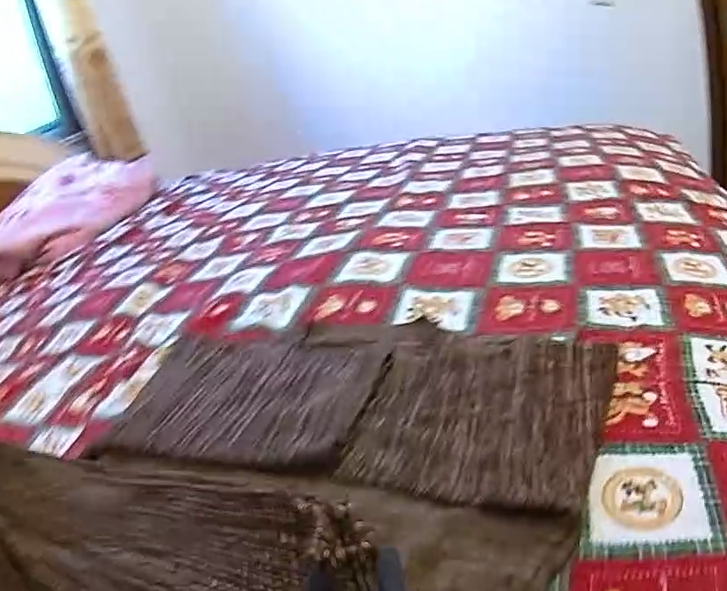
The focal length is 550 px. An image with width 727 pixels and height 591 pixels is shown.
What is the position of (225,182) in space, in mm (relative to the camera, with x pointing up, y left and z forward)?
(353, 407, 1586)

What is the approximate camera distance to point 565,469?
306 millimetres

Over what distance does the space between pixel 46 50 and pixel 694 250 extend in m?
2.255

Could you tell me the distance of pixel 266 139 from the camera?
250.2 cm

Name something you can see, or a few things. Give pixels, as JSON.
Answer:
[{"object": "brown sweater", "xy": [224, 532]}]

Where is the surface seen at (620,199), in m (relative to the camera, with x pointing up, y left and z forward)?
(0.166, -0.389, 0.765)

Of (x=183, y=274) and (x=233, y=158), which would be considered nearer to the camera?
(x=183, y=274)

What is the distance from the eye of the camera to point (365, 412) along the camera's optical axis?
409 mm

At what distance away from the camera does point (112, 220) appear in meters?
1.441

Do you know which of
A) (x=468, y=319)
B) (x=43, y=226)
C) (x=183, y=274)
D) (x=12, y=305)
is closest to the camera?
(x=468, y=319)

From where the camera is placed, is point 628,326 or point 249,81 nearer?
point 628,326

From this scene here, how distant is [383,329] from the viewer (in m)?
0.541

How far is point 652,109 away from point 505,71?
654 millimetres

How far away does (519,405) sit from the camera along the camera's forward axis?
370 mm

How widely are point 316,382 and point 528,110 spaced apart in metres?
2.096

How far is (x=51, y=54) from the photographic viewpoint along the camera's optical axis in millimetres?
1795

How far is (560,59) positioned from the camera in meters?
2.067
